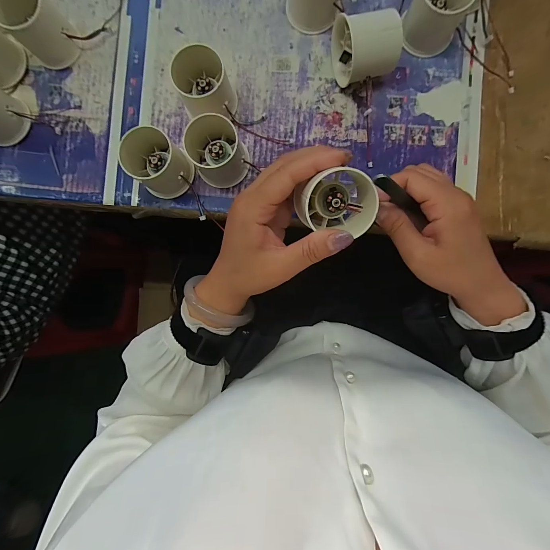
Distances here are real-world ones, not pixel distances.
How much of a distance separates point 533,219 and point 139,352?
0.416 m

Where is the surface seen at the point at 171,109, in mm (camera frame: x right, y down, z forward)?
(-112, -182, 311)

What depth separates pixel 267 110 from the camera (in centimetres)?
30.4

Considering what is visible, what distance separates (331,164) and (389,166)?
0.136m

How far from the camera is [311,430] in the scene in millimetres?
197

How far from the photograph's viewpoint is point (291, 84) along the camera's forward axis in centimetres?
30.1

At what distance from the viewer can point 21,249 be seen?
50.3 centimetres

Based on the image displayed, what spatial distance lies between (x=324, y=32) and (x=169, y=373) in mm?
383

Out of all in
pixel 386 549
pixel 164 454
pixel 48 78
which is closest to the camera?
pixel 386 549

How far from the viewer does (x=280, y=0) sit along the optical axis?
29.9cm

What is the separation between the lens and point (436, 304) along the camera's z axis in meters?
0.279

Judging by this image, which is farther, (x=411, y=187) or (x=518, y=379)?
(x=518, y=379)

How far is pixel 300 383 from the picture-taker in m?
0.233

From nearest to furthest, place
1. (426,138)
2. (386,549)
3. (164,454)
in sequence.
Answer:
(386,549), (164,454), (426,138)

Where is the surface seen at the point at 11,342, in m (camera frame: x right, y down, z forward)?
(-0.449, 0.115, 0.505)

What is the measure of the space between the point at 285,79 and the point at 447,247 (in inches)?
9.58

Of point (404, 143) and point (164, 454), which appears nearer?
point (164, 454)

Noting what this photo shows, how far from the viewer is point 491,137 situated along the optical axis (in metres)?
0.284

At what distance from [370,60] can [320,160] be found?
144 mm

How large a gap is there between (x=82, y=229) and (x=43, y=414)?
73.7cm

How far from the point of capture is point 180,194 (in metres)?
0.307

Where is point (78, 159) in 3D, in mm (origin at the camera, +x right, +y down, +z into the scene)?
(-214, -127, 316)

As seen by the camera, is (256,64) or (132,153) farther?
(256,64)
